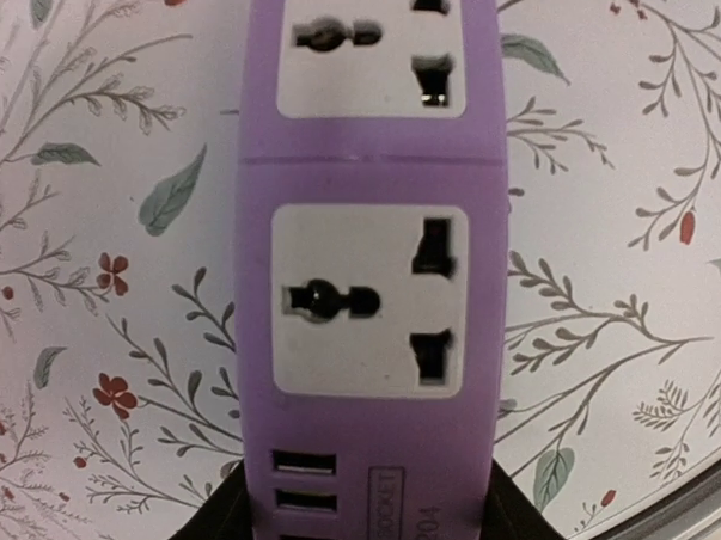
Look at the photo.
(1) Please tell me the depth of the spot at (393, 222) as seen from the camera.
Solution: roughly 0.066 m
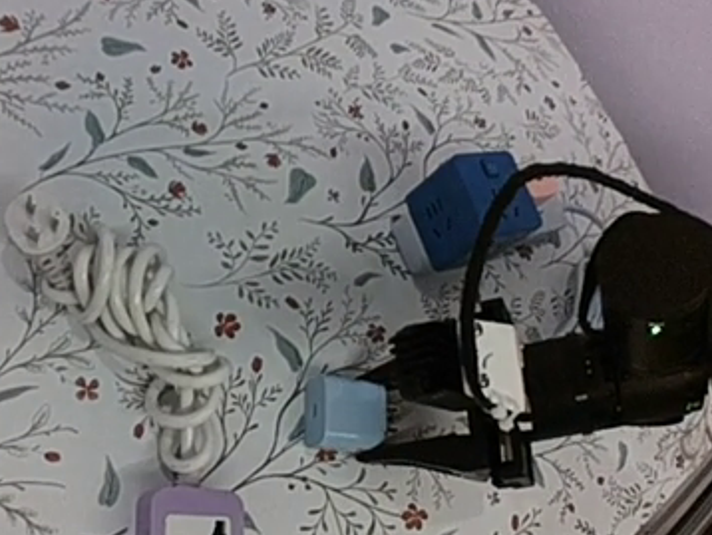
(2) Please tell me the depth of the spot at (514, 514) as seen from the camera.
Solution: roughly 0.450 m
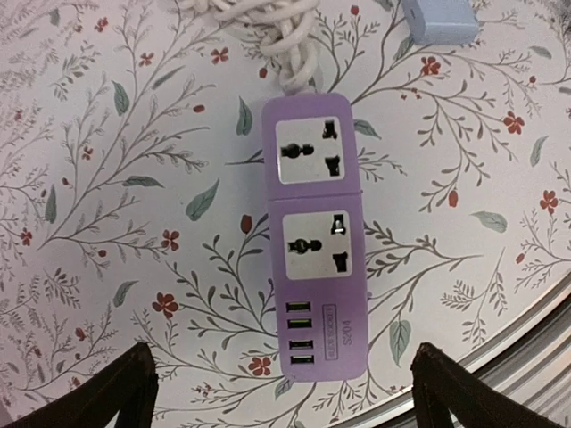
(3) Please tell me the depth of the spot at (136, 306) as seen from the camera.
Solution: roughly 0.197 m
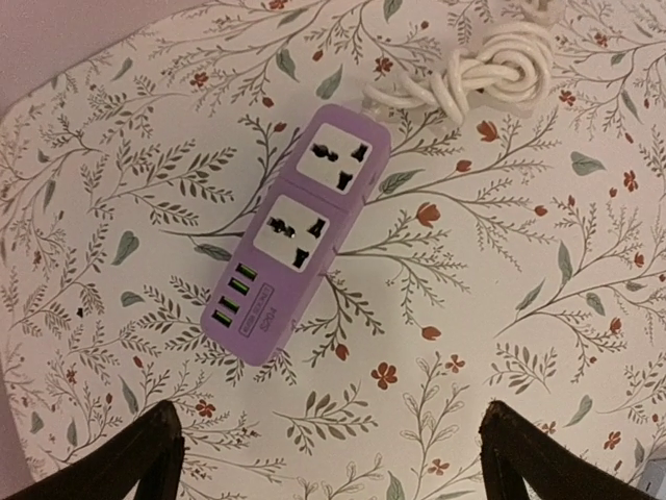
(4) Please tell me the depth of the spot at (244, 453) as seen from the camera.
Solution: roughly 0.217 m
